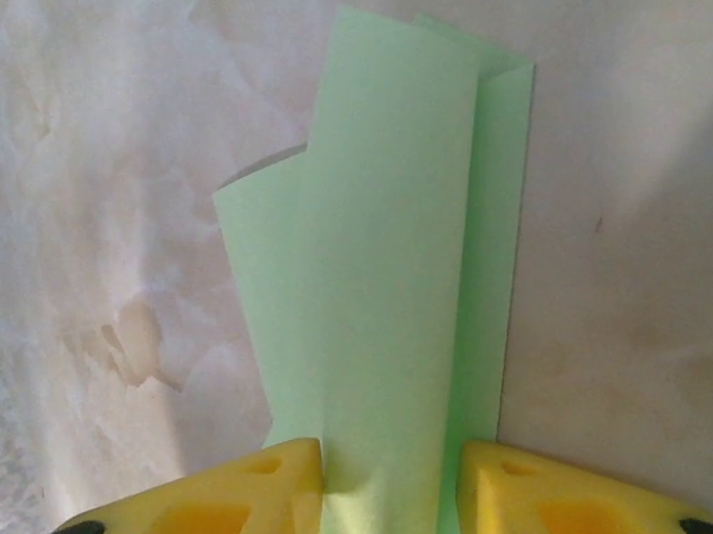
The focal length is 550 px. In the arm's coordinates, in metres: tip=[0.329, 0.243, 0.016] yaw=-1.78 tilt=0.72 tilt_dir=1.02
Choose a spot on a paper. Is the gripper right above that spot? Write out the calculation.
Paper: pixel (364, 317)
Where the gripper would land: (398, 466)
Gap right in the picture ≈ -0.005 m
Gap up in the picture ≈ 0.027 m
Picture right, in the arm's axes = (cos(yaw), sin(yaw)) = (cos(-1.78), sin(-1.78)) = (-0.208, -0.978)
Picture up, in the arm's axes = (-sin(yaw), cos(yaw)) = (0.978, -0.208)
Move = gap right × picture right + gap up × picture up = -0.005 × (-0.208, -0.978) + 0.027 × (0.978, -0.208) = (0.027, -0.001) m
Goal = tip + move = (0.329, 0.243) + (0.027, -0.001) = (0.356, 0.242) m
Distance to move = √(0.027² + (-0.001)²) = 0.027 m
Lined up (within 0.02 m)? 0.027 ≥ 0.02, so no
